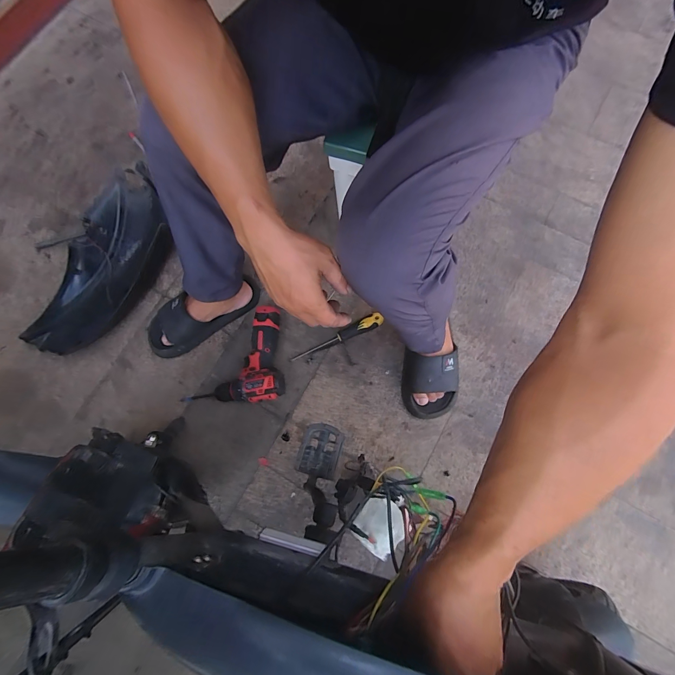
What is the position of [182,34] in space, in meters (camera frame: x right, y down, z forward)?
(-0.125, -0.244, 0.265)

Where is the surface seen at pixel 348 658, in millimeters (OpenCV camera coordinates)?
(7, 217, 223)

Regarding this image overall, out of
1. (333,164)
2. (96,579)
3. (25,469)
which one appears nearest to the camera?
(96,579)

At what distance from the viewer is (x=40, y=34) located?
3.005ft

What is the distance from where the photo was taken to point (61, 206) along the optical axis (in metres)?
0.816

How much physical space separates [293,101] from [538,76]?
0.266 meters

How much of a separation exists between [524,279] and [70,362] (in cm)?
103.9

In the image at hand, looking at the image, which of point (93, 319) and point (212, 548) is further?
point (93, 319)

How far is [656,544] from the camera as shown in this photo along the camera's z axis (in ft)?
2.139

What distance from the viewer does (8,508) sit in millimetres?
395

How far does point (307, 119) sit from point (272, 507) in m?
0.672

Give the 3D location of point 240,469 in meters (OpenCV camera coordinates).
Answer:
(-0.201, 0.275, 0.685)

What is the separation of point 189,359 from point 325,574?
0.549 m

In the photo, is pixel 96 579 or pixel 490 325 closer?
pixel 96 579

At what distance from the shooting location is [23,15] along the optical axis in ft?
2.976

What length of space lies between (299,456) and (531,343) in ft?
1.819

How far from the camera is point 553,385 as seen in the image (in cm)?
22.1

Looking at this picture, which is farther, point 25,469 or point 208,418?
point 208,418

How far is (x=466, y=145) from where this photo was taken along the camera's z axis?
323mm

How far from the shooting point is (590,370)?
20.4 cm

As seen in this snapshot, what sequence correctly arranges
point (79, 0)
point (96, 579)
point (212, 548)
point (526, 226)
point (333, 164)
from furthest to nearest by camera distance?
point (79, 0) → point (526, 226) → point (333, 164) → point (212, 548) → point (96, 579)

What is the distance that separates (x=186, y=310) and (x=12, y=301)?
0.435 meters

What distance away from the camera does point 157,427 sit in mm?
693
